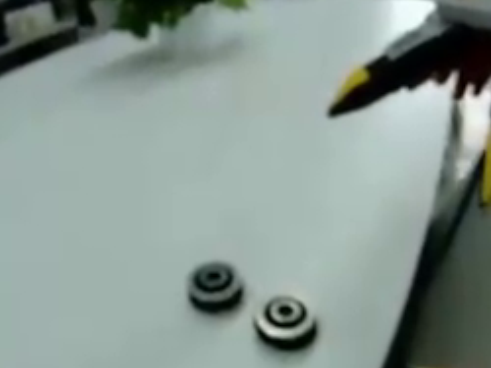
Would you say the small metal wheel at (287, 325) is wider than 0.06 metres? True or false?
false
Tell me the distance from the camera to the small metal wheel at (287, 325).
Close to 0.272 metres.
